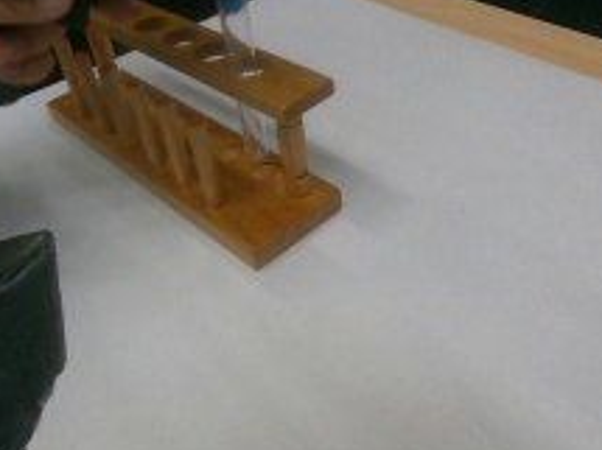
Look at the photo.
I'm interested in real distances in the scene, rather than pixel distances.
[request] How far from point (x=435, y=149) is point (x=527, y=9)?
[reply] Around 128.6 cm.
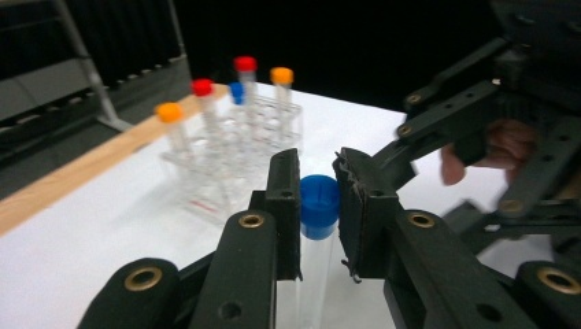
[request] How far from point (x=196, y=229) is point (x=376, y=310)?
[reply] Around 19.2 cm.
